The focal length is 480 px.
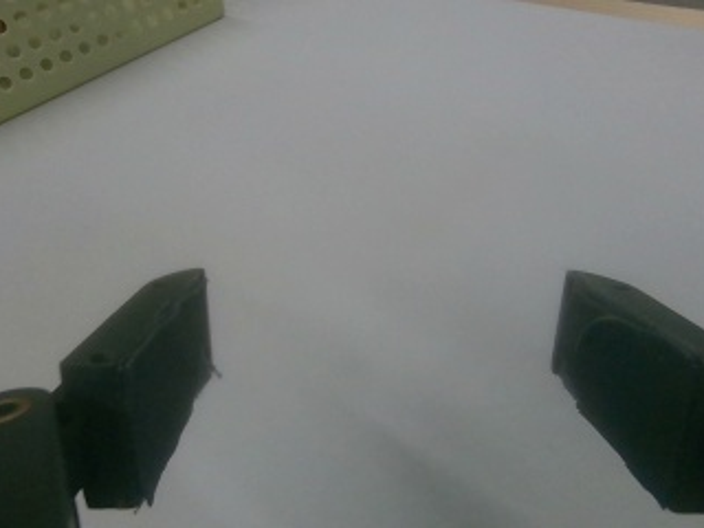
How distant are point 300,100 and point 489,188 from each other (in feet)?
0.47

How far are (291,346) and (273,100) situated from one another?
19.3 cm

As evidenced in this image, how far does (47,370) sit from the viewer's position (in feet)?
0.58

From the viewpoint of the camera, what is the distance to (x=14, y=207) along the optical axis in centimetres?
25.0

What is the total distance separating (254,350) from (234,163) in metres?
0.12

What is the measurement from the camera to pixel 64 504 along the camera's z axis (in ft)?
0.15

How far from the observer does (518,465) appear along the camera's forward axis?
144 millimetres

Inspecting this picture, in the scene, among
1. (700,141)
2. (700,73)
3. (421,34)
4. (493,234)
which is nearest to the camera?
(493,234)

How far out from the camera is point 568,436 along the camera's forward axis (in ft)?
0.49

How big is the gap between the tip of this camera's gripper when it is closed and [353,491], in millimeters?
68

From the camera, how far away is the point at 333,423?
0.16 metres

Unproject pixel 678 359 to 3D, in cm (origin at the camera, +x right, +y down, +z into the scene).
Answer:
(4.6, 1.4, 6.9)

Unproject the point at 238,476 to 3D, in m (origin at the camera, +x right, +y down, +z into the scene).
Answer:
(-0.035, 0.066, 0.147)

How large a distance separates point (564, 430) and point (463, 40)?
0.29 metres

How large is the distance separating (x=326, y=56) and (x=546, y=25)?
16.4cm

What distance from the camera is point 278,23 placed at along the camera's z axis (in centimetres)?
40.1

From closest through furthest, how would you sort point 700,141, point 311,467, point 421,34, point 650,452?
1. point 650,452
2. point 311,467
3. point 700,141
4. point 421,34

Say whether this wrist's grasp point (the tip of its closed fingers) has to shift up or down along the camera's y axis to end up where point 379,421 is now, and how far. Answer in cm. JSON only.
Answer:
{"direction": "down", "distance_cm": 4.5}

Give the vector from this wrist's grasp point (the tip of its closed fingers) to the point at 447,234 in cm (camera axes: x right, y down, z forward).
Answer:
(3.7, -2.0, 10.0)

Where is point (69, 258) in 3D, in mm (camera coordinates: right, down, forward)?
(-133, -3, 220)

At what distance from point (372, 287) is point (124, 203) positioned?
14.3cm

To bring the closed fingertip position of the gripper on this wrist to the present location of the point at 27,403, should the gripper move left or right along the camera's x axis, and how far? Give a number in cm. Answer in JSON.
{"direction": "left", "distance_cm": 4.9}

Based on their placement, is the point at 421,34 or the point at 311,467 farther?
the point at 421,34

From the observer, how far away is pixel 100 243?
22.6 centimetres

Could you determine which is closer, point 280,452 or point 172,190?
point 280,452

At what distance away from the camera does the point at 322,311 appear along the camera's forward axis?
0.618ft
